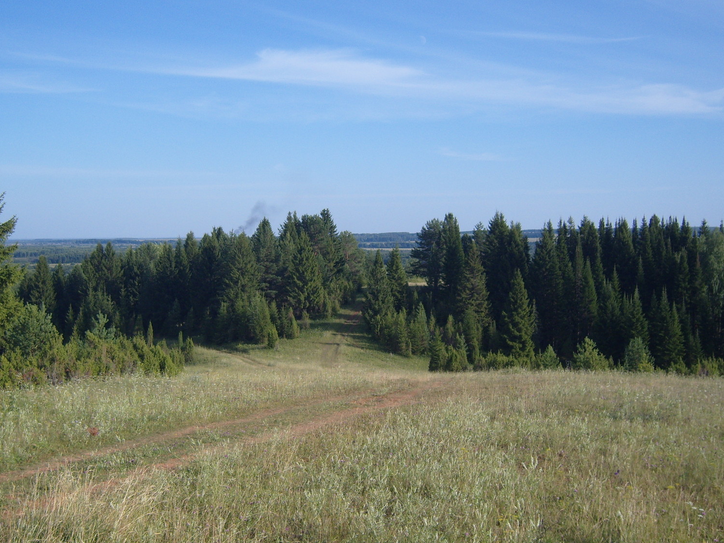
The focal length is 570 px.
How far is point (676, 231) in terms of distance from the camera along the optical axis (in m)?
83.4

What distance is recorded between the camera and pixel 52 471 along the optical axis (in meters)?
7.04

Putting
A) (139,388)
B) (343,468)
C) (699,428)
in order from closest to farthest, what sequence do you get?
(343,468) → (699,428) → (139,388)

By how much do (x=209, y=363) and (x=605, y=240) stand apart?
5864cm

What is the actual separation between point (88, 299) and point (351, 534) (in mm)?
74295

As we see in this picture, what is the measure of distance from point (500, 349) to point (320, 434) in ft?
180

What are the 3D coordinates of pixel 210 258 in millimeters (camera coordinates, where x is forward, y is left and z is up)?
(75791, 20700, 1796)

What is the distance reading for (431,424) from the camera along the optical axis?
10564 mm

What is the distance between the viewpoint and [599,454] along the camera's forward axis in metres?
8.92

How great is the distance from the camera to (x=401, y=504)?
6174mm

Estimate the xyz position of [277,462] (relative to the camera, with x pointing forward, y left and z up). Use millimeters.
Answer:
(7631, 1152, -2581)

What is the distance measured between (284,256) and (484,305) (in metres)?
26.1

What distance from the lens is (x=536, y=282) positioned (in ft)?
232

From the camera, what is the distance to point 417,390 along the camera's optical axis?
16957mm

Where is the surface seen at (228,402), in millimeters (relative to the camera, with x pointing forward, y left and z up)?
(12931, 3097, -3019)

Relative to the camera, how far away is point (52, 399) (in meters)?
11.4

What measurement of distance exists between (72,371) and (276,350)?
42.1 m

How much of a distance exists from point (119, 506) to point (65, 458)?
3.59 m

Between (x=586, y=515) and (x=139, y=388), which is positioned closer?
(x=586, y=515)

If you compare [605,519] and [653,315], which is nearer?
[605,519]

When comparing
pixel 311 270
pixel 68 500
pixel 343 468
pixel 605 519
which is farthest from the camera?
pixel 311 270

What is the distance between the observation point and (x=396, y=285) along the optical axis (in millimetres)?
69045

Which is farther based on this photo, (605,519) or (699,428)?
(699,428)
